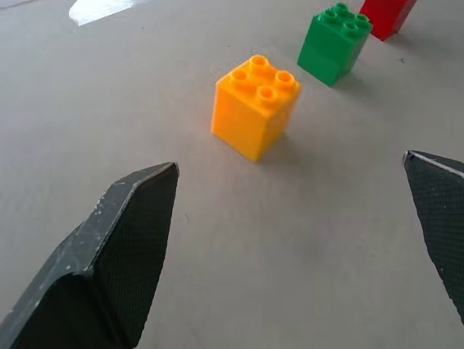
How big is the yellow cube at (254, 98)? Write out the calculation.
Actual span: about 4.5 cm
Edge pixels: (227, 142), (275, 67)
Span in the image = sqrt((275 - 227)^2 + (142 - 67)^2) = 89 px
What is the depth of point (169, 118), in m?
0.18
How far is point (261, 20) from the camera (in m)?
0.24
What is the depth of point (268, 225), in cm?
15.0
